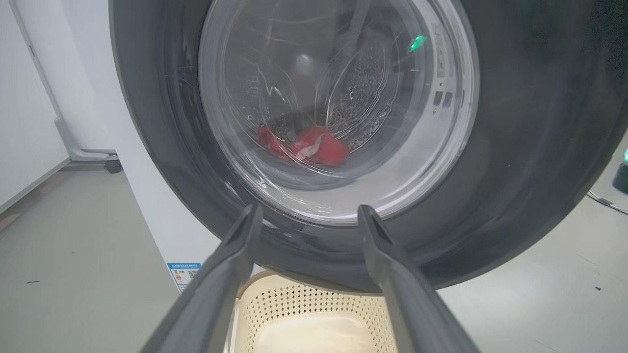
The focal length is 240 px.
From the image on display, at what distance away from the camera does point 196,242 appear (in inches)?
15.74

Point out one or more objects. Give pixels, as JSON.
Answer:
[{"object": "clothes", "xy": [307, 147]}]

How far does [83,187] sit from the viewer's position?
2.658 feet

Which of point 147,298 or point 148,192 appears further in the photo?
point 147,298

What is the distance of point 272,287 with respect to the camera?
42.4cm

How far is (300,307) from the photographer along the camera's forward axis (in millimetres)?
464

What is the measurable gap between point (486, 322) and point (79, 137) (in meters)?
1.368

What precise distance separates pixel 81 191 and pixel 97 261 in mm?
375

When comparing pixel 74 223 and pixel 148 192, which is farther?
pixel 74 223

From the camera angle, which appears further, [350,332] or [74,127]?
[74,127]

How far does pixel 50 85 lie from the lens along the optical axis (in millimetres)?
740

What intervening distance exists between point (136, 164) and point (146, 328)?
13.88 inches

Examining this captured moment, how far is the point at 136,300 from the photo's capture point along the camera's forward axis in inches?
19.58

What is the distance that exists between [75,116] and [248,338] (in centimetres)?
97.4

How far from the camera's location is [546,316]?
1.630 ft

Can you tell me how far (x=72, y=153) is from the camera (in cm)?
87.2

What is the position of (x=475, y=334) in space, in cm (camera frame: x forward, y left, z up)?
(46.5, -32.6, -32.0)

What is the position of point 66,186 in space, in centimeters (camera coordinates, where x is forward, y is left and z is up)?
(81.1, 87.5, -3.8)
